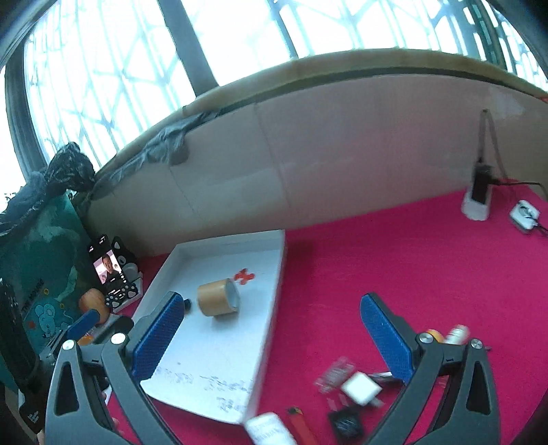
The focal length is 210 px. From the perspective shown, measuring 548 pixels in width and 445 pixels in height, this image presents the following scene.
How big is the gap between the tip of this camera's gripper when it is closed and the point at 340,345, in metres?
0.15

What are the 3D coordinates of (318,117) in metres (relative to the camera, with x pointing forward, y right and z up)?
(0.295, 0.073, 0.178)

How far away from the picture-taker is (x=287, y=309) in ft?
0.92

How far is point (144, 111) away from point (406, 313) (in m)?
0.77

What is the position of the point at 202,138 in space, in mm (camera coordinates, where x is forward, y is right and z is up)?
(326, -120, 158)

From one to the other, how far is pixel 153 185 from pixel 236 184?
185 millimetres

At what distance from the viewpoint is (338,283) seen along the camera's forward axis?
0.937ft

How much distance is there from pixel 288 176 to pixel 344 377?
1.025 feet

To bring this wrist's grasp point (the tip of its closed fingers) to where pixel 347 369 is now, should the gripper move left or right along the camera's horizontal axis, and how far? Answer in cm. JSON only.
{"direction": "right", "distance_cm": 7.5}

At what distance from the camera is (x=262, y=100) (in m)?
0.29

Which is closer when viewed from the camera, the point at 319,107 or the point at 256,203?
the point at 319,107

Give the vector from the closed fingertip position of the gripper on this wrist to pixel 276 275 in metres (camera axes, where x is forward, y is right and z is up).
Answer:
(0.156, 0.005, -0.025)

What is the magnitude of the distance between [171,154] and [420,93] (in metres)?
0.45

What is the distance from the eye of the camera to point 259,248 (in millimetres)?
392

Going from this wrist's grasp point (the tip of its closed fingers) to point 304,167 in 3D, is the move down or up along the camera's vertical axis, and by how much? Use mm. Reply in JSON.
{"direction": "up", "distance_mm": 144}

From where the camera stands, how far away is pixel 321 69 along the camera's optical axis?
0.28 metres

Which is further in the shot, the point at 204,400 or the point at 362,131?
the point at 362,131

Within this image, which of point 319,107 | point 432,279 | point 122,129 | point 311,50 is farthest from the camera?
point 122,129

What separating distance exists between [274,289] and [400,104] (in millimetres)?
356

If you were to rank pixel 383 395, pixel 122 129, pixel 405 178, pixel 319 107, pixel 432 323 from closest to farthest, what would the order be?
pixel 383 395 → pixel 432 323 → pixel 319 107 → pixel 405 178 → pixel 122 129

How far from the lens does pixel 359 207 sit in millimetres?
380

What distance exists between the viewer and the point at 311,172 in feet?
1.15

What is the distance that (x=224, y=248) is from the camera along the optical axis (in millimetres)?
412

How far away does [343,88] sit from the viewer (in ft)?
0.85

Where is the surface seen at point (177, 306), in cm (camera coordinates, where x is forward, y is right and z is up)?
(9.8, -5.0, -4.0)

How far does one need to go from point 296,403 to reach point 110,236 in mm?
615

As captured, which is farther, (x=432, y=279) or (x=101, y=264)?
(x=101, y=264)
